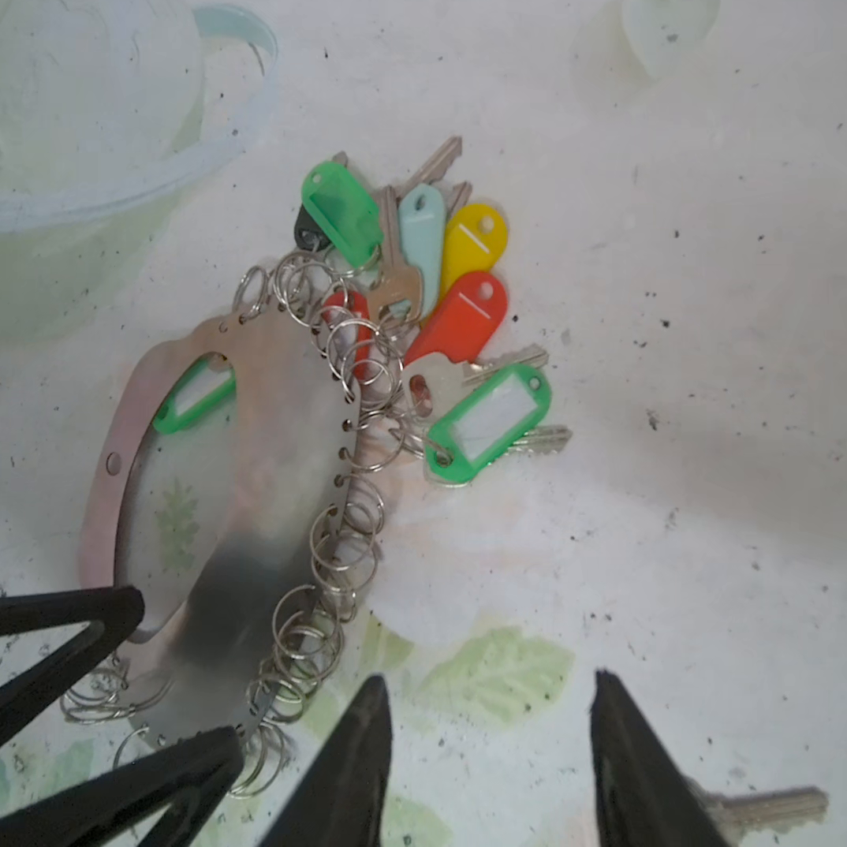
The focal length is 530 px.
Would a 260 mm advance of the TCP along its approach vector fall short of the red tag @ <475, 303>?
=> no
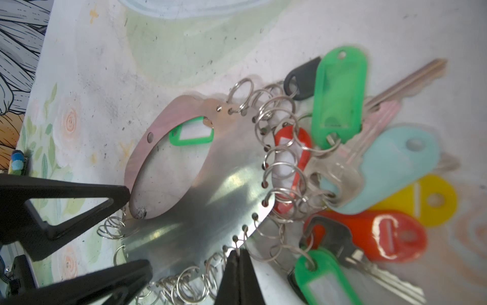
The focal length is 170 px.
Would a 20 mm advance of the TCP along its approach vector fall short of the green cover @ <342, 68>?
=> yes
